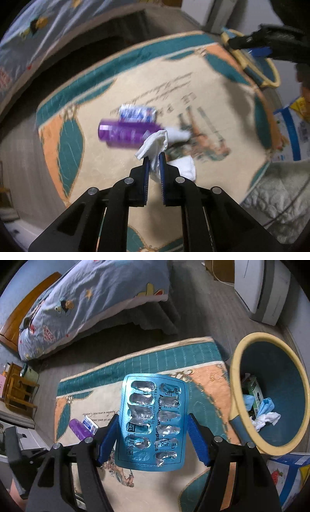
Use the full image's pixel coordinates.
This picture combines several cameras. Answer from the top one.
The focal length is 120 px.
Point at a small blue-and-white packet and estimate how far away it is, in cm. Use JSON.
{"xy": [136, 113], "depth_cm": 17.3}
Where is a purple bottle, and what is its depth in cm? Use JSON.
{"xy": [124, 133], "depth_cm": 14.9}
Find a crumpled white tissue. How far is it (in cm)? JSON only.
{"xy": [155, 143], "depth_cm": 11.1}
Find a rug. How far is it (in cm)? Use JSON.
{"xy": [213, 108], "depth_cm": 19.6}
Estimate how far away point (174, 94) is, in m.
0.199
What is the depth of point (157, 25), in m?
0.613
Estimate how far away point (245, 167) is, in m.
0.167
